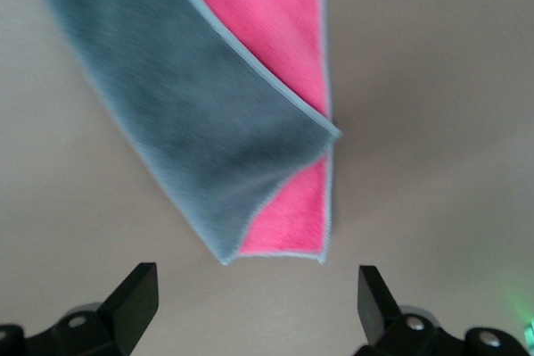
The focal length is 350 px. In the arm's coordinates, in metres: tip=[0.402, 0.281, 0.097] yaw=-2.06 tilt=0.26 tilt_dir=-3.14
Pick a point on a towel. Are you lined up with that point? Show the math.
Towel: at (193, 28)
Going straight down, the gripper lands at: (251, 184)
Offset right in the picture ≈ -0.031 m
Offset up in the picture ≈ 0.108 m
Picture right, in the arm's axes = (cos(yaw), sin(yaw)) = (cos(-2.06), sin(-2.06)) = (-0.470, -0.883)
Picture up, in the arm's axes = (-sin(yaw), cos(yaw)) = (0.883, -0.470)
Move = offset right × picture right + offset up × picture up = -0.031 × (-0.470, -0.883) + 0.108 × (0.883, -0.470) = (0.110, -0.023) m
New position = tip + move = (0.402, 0.281) + (0.110, -0.023) = (0.512, 0.258) m
Distance to move = √(0.110² + (-0.023)²) = 0.112 m
Lined up (within 0.02 m)? 0.112 ≥ 0.02, so no
